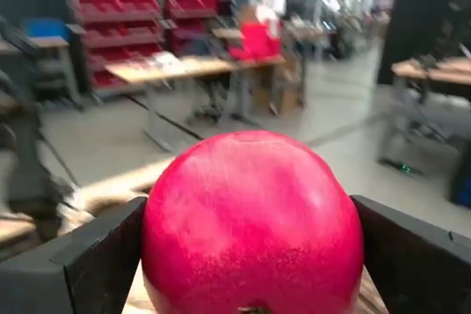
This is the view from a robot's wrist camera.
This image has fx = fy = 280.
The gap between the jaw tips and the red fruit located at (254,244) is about 0.03 m.
